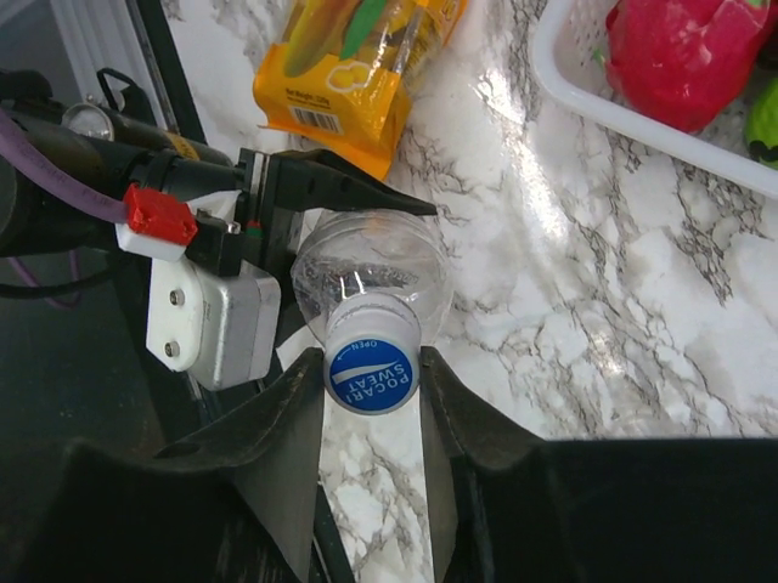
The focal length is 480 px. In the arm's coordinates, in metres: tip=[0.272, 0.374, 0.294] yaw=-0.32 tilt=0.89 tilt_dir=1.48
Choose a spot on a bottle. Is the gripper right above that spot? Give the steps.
Bottle: at (382, 249)
Going straight down, the gripper lands at: (372, 357)
Gap right in the image ~ -0.007 m, after correcting for the viewing angle (in raw pixels, the point is right of the landing spot)
Gap up in the image ~ 0.037 m
Image right, in the arm's axes = (cos(yaw), sin(yaw)) = (cos(-0.32), sin(-0.32)) = (0.949, -0.315)
Image up, in the arm's axes = (-sin(yaw), cos(yaw)) = (0.315, 0.949)
Move = gap right * image right + gap up * image up = -0.007 * (0.949, -0.315) + 0.037 * (0.315, 0.949) = (0.005, 0.037) m
Target = tip + move = (0.272, 0.374) + (0.005, 0.037) = (0.277, 0.411) m
Length of the move = sqrt(0.005**2 + 0.037**2) = 0.037 m
Lined up (within 0.02 m)? 0.037 >= 0.02, so no
